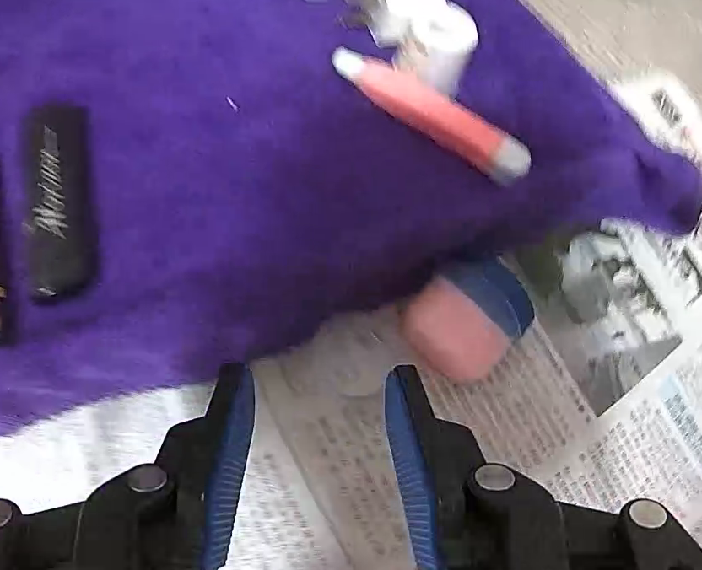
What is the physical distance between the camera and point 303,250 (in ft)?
0.56

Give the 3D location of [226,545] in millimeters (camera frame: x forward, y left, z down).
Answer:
(78, 20, 44)

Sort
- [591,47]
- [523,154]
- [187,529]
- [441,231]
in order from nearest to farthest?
[187,529]
[441,231]
[523,154]
[591,47]

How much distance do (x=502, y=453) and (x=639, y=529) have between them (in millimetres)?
95

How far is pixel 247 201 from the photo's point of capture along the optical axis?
0.17 m

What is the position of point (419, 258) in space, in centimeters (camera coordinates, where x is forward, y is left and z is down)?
(15.0, -2.0, -0.8)

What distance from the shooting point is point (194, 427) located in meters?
0.10

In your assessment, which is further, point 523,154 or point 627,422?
point 523,154

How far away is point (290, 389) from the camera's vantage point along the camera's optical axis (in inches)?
6.20

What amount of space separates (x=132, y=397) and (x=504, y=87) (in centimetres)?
19.7

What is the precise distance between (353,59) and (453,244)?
0.313 ft

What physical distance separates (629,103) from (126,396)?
26.6 cm

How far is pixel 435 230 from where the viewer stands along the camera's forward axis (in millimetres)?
144

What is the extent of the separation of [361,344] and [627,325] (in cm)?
10.8

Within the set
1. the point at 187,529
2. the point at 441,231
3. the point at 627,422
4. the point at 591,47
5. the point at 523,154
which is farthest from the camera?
the point at 591,47

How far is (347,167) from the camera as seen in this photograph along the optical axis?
18.7cm

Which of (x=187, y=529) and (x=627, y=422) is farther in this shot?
(x=627, y=422)

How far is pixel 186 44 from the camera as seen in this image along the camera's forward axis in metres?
0.20

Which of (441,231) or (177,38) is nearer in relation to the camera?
(441,231)

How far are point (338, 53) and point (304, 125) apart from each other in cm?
4.6

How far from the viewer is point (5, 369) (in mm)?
109

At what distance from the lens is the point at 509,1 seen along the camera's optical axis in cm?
20.3

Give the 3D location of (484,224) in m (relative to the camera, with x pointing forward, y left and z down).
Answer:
(0.153, -0.041, -0.018)
